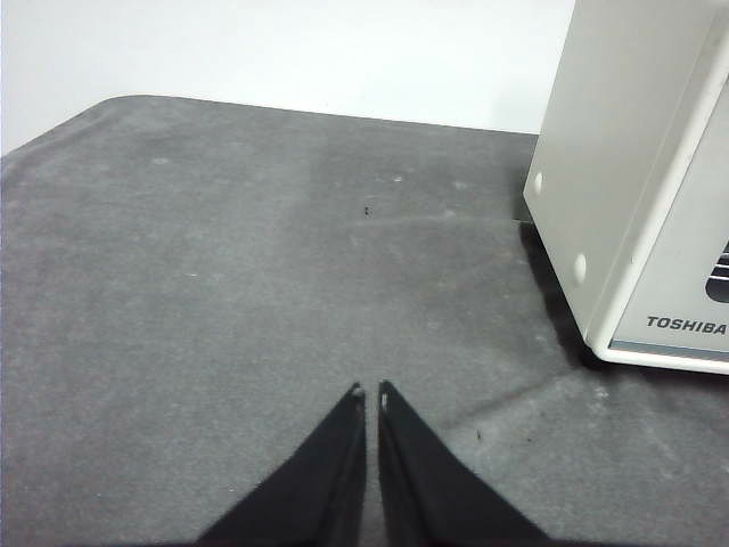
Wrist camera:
Comparing how far the spot at (535, 519) and the spot at (461, 419) are from the camera, the nearer is the spot at (535, 519).
Relative to the camera, the spot at (244, 223) sits at a depth of 420 mm.
The spot at (276, 100) has a depth from the camera of 680 mm.
The spot at (484, 342) appears at a camera distance of 322 mm.
The distance from the camera to the spot at (54, 43) comes out to 649 mm.
The spot at (518, 505) appears at a camera distance of 231 mm.
